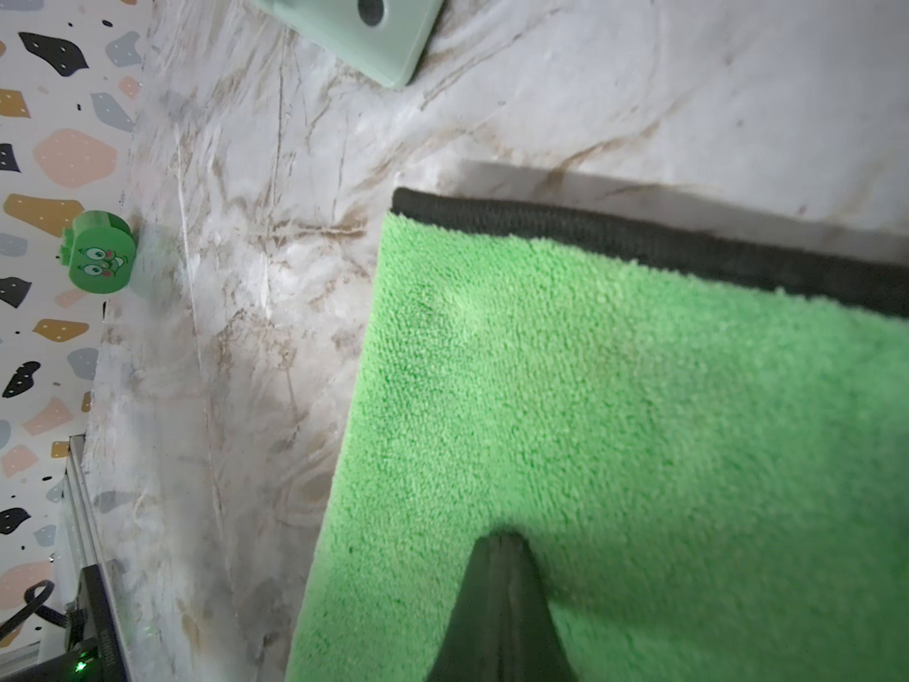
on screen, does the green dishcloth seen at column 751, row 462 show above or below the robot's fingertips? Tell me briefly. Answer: The green dishcloth seen at column 751, row 462 appears above the robot's fingertips in the camera image.
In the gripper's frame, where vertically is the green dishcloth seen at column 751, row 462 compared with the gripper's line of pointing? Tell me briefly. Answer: I'd say 1.5 inches up.
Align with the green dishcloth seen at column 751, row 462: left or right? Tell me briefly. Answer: Should be right.
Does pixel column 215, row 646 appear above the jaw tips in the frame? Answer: No.
